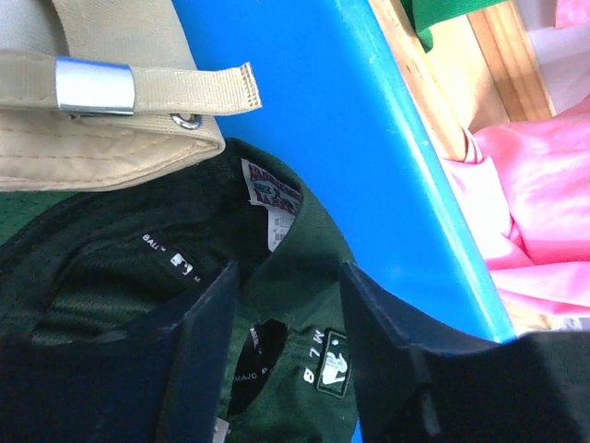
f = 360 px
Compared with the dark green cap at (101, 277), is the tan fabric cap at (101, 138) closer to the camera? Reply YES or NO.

YES.

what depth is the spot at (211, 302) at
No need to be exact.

Approximately 10 cm.

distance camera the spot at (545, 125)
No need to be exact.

The depth is 34 cm.

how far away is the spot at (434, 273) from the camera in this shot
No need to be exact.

Looks like 16 cm.

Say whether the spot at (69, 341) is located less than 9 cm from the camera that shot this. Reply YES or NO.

NO.

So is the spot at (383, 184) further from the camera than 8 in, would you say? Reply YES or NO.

NO.

